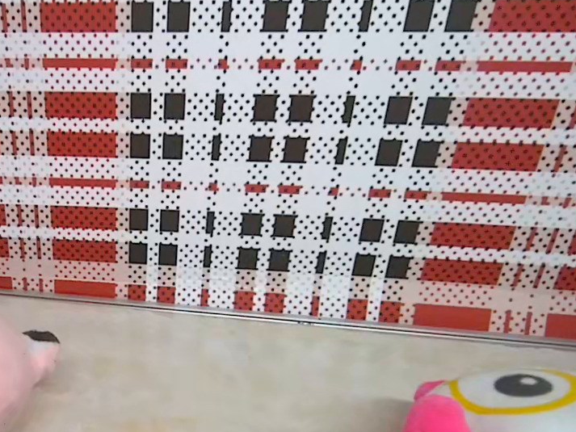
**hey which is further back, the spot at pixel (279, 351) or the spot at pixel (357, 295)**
the spot at pixel (357, 295)

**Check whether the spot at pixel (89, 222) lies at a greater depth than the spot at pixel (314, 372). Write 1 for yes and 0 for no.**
1

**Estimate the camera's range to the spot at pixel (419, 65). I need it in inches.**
~20.6 inches

